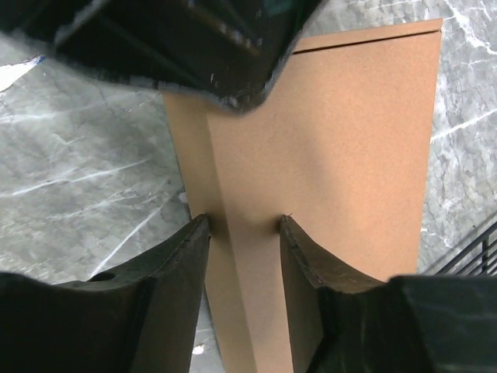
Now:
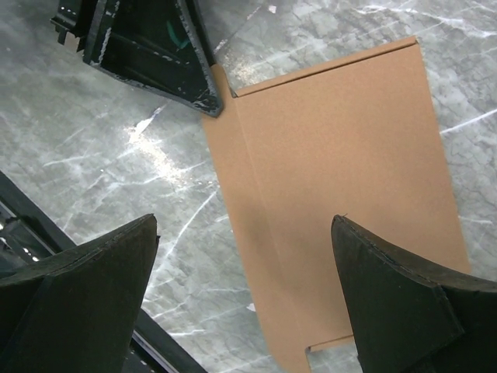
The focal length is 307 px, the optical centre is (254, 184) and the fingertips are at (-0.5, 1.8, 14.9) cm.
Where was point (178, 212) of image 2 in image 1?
[90, 242]
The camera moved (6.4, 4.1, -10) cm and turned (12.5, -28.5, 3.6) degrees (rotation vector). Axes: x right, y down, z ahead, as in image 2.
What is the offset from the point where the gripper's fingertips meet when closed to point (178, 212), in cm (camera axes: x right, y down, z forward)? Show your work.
Match in image 1: (90, 242)
Lens distortion: small
Corrected for the turn = (90, 242) rotated by (-12.5, 28.5, -3.6) degrees = (258, 310)
Disparity in y = 310 - 212 = 98 px
Pixels from centre = 310 - 184 = 126 px
Depth = (focal length * move down - pixels from centre * move ahead) / disparity = (307 * 4.1 - 126 * (-10)) / 98 = (1258.7 - (-1260)) / 98 = 2518.7 / 98 = 25.7 cm
Right of the camera = (x - centre x) * depth / focal length = (178 - 254) * 25.7 / 307 = -6.4 cm
Down from the camera = (y - centre y) * depth / focal length = (212 - 184) * 25.7 / 307 = 2.3 cm
Offset = (right, down, depth) - fingertips = (-6.4, 2.3, 25.7) - (-0.5, 1.8, 14.9) = (-5.9, 0.5, 10.8) cm
Would closing now pinch that exact spot? no
